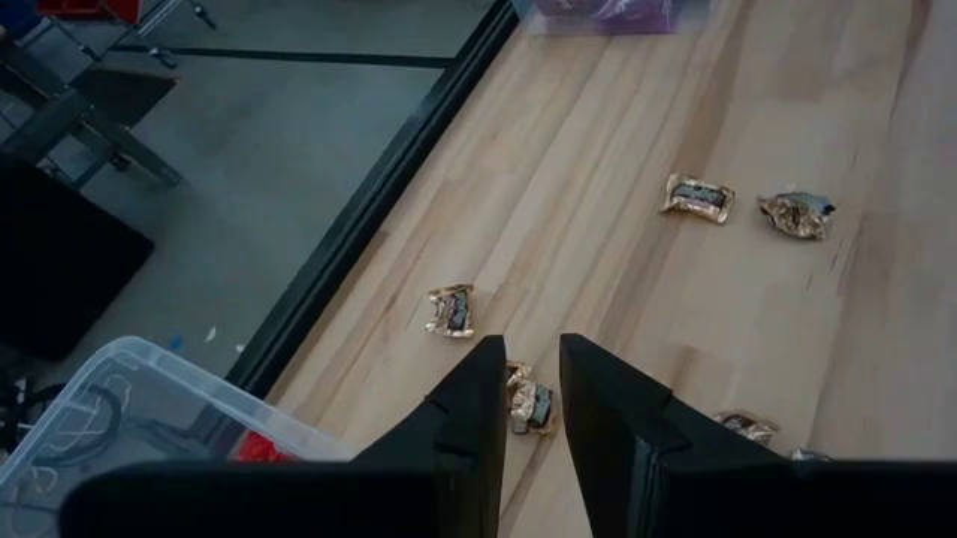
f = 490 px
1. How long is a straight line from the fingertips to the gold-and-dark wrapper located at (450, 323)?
~0.278 m
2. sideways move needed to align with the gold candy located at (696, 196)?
right: 0.155 m
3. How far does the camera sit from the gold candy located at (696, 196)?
~0.373 m
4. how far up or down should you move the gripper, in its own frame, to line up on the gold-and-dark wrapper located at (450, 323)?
down: 0.114 m
